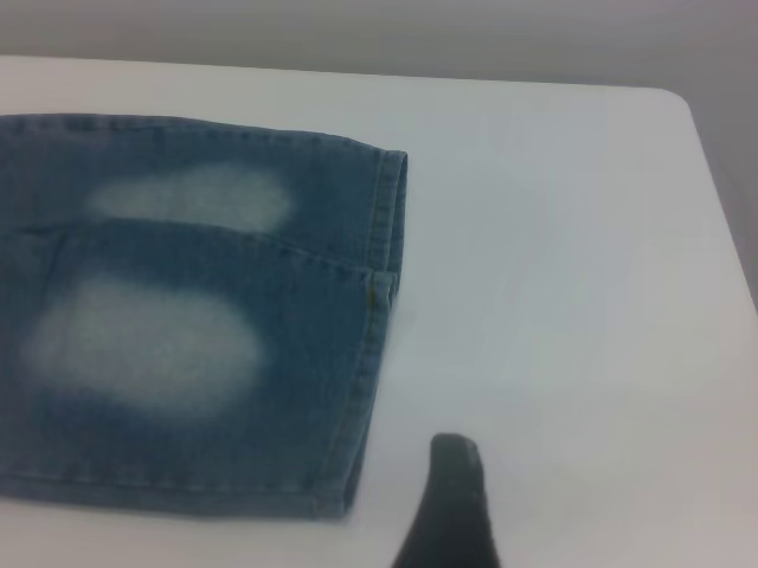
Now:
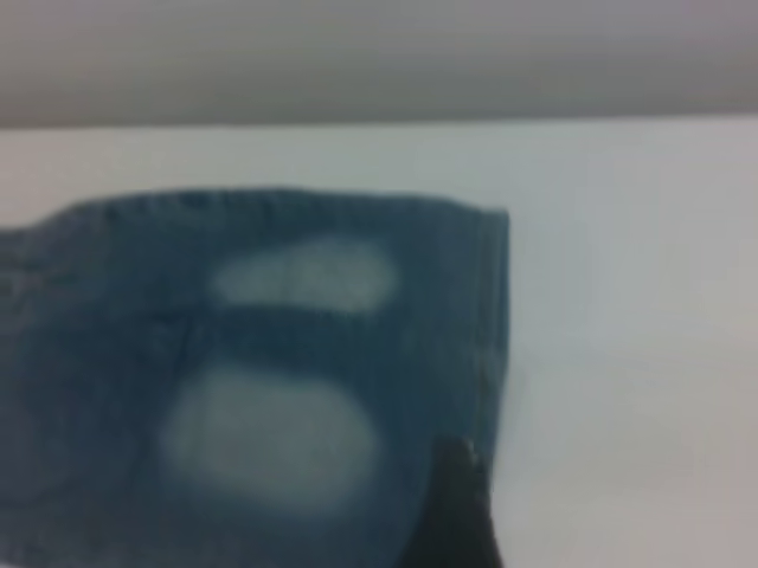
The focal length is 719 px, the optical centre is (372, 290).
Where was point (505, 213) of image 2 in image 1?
[403, 154]
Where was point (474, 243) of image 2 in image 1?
[371, 178]
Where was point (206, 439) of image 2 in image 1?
[75, 348]
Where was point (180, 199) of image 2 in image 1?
[64, 123]
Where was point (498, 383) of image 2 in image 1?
[388, 304]
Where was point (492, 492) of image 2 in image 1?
[377, 405]
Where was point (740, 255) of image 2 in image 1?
[621, 202]
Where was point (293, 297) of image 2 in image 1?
[180, 218]
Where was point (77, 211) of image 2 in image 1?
out of view
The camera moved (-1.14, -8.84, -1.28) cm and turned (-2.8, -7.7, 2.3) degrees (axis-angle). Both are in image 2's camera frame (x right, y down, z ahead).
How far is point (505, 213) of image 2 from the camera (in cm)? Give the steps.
Match in image 1: (403, 154)
Lens distortion: small
With the camera's turn undone = (403, 154) rotated by (2.8, 7.7, -2.3) degrees = (495, 112)
Disparity in y = 112 - 213 = -101 px
Pixels from centre = 112 - 290 = -178 px
Depth = (focal length * move down - pixels from centre * move ahead) / disparity = (719 * (-8.84) - (-178) * (-1.28)) / (-101) = (-6355.96 - 227.84) / (-101) = -6583.8 / (-101) = 65.2 cm
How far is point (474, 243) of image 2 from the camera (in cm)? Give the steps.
Match in image 1: (371, 178)
Lens distortion: small
With the camera's turn undone = (371, 178) rotated by (2.8, 7.7, -2.3) degrees = (463, 139)
Disparity in y = 139 - 243 = -104 px
Pixels from centre = 139 - 290 = -151 px
Depth = (focal length * move down - pixels from centre * move ahead) / disparity = (719 * (-8.84) - (-151) * (-1.28)) / (-104) = (-6355.96 - 193.28) / (-104) = -6549.24 / (-104) = 63.0 cm
